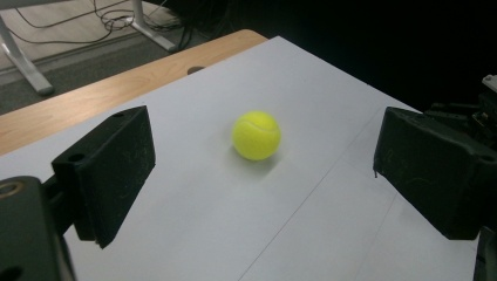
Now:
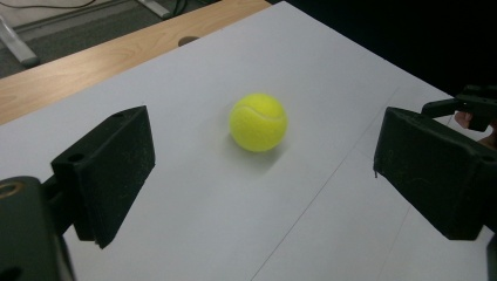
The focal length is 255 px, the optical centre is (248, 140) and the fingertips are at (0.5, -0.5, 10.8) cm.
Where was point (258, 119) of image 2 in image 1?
[256, 131]
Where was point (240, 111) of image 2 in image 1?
[241, 125]
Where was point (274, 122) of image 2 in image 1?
[270, 133]
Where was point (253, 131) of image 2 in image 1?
[252, 141]
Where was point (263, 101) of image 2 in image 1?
[260, 116]
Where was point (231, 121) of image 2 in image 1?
[233, 134]
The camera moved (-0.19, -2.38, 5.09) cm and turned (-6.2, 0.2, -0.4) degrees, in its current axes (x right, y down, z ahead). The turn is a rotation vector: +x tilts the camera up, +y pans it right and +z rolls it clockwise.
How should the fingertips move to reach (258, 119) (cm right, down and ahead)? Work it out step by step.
Match in image 1: (256, 131)
Lens distortion: small
With the camera's turn undone = (256, 131) rotated by (6.2, -0.2, 0.4) degrees = (255, 103)
Parallax in y = 103 − 119 = -16 px
Pixels from centre = 103 − 140 = -37 px
Depth = (focal length × move down − pixels from centre × move ahead) ÷ parallax = (255 × (-2.38) − (-37) × 5.09) ÷ (-16) = (-606.9 − (-188.33)) ÷ (-16) = -418.57 ÷ (-16) = 26.2 cm
Right of the camera = (x − centre x) × depth ÷ focal length = (258 − 248) × 26.2 ÷ 255 = 1.0 cm
Down from the camera = (y − centre y) × depth ÷ focal length = (119 − 140) × 26.2 ÷ 255 = -2.2 cm
From the fingertips = (right, down, depth) − fingertips = (1.0, -2.2, 26.2) − (0.5, -0.5, 10.8) = (0.5, -1.7, 15.4) cm
Would the fingertips close on that exact spot? no
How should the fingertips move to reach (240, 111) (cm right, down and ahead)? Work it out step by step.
Match in image 1: (241, 125)
Lens distortion: small
With the camera's turn undone = (241, 125) rotated by (6.2, -0.2, 0.4) degrees = (240, 97)
Parallax in y = 97 − 111 = -14 px
Pixels from centre = 97 − 140 = -43 px
Depth = (focal length × move down − pixels from centre × move ahead) ÷ parallax = (255 × (-2.38) − (-43) × 5.09) ÷ (-14) = (-606.9 − (-218.87)) ÷ (-14) = -388.03 ÷ (-14) = 27.7 cm
Right of the camera = (x − centre x) × depth ÷ focal length = (240 − 248) × 27.7 ÷ 255 = -0.9 cm
Down from the camera = (y − centre y) × depth ÷ focal length = (111 − 140) × 27.7 ÷ 255 = -3.2 cm
From the fingertips = (right, down, depth) − fingertips = (-0.9, -3.2, 27.7) − (0.5, -0.5, 10.8) = (-1.4, -2.7, 16.9) cm
Would the fingertips close on that exact spot? no
